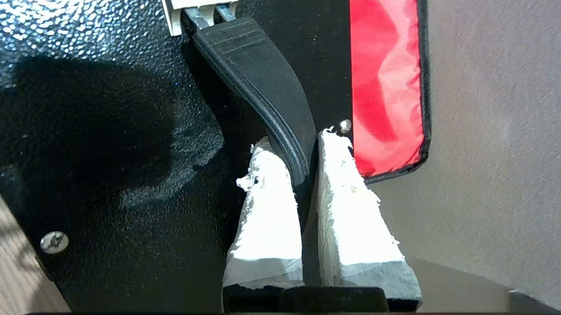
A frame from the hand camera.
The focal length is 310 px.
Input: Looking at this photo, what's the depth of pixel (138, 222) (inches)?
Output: 5.0 inches
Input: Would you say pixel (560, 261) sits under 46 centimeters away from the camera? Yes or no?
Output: Yes
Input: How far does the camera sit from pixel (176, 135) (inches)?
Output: 5.0 inches
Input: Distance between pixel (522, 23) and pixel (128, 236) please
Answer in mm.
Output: 323 millimeters
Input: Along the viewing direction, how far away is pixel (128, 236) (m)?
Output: 0.127 meters
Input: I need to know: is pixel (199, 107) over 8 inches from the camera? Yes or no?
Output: No
